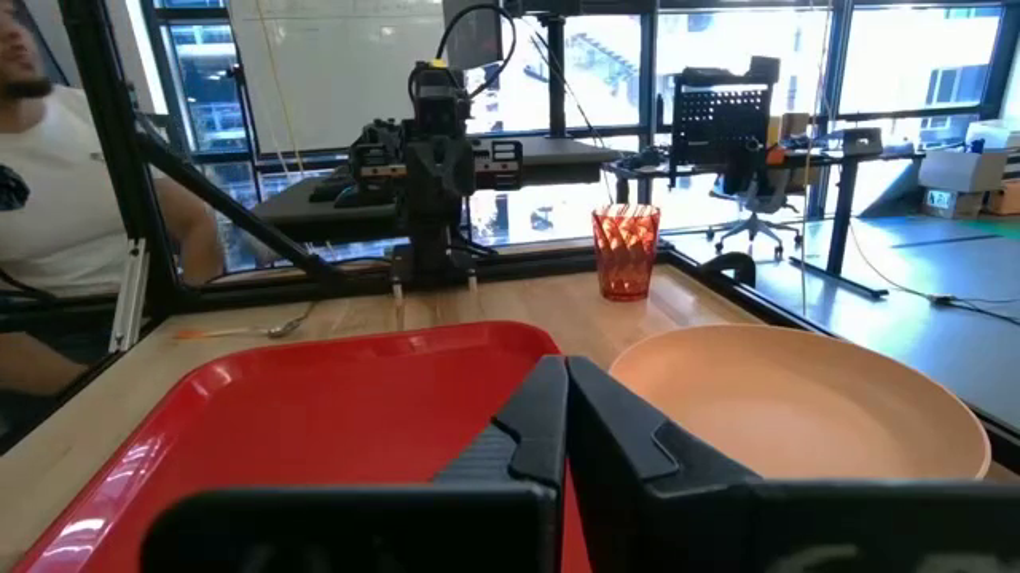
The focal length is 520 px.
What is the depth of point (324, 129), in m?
3.266
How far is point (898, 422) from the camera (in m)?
0.404
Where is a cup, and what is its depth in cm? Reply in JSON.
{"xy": [625, 223], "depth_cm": 64.8}
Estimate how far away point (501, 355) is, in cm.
54.1
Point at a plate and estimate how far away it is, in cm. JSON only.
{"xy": [813, 408], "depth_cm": 43.0}
